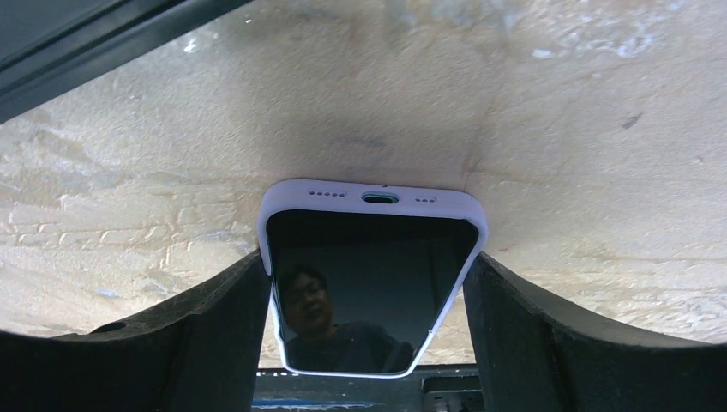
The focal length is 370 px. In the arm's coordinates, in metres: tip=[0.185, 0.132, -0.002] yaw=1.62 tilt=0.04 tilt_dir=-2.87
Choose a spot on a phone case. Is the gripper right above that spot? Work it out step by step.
Phone case: at (296, 193)
Spot straight below the gripper: (365, 277)
Gap right in the picture ≈ -0.021 m
Gap up in the picture ≈ 0.047 m
Picture right, in the arm's axes = (cos(yaw), sin(yaw)) = (cos(1.62), sin(1.62)) = (-0.049, 0.999)
Picture up, in the arm's axes = (-sin(yaw), cos(yaw)) = (-0.999, -0.049)
Move = gap right × picture right + gap up × picture up = -0.021 × (-0.049, 0.999) + 0.047 × (-0.999, -0.049) = (-0.046, -0.023) m
Goal = tip + move = (0.185, 0.132) + (-0.046, -0.023) = (0.139, 0.109) m
Length of the move = √((-0.046)² + (-0.023)²) = 0.051 m
Lined up (within 0.02 m)? 0.051 ≥ 0.02, so no
